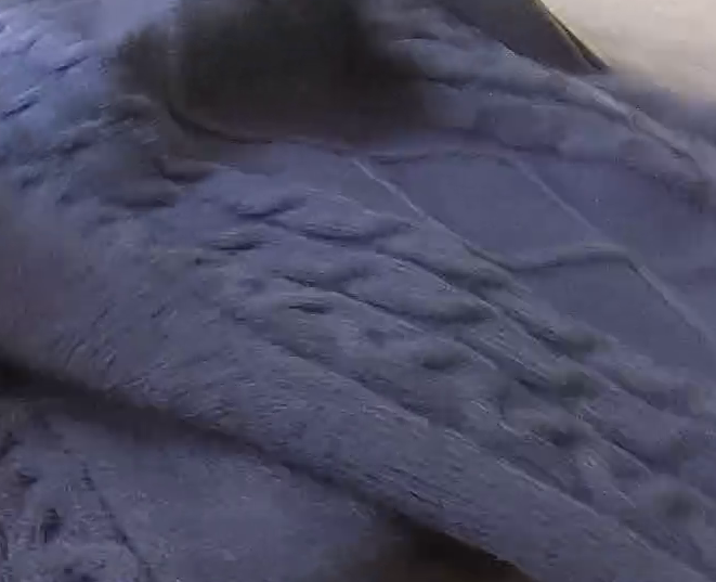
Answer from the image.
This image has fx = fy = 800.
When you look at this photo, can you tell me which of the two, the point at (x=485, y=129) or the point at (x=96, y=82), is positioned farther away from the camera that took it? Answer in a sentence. The point at (x=485, y=129) is further.
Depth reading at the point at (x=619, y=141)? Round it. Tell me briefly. Approximately 32 centimeters.
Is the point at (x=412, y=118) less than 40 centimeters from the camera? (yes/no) yes
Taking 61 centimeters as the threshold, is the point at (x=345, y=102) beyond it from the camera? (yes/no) no
